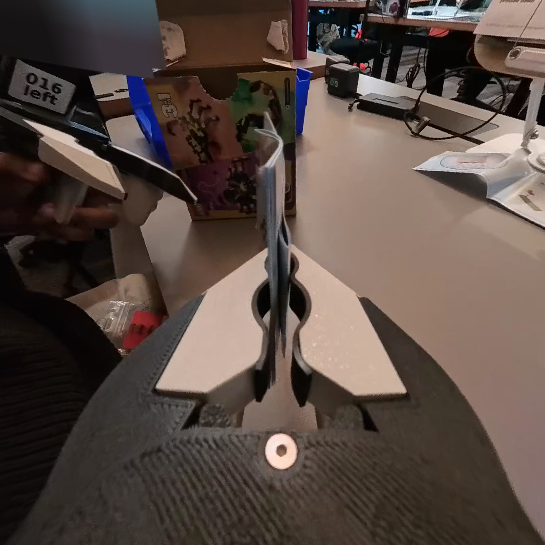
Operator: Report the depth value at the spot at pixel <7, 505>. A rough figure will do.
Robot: 0.14 metres.
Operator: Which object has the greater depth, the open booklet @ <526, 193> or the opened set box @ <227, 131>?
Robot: Probably the open booklet.
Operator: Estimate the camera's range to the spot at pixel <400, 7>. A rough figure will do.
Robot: Looks like 1.58 metres.
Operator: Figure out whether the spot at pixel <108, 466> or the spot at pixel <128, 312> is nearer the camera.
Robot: Pretty sure it's the spot at pixel <108, 466>.
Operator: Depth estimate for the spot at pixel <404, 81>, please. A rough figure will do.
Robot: 2.77 metres, roughly.
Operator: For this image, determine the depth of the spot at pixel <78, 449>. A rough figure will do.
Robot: It's roughly 0.06 metres from the lens.
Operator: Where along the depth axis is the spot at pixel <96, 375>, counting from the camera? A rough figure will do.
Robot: The depth is 0.23 metres.
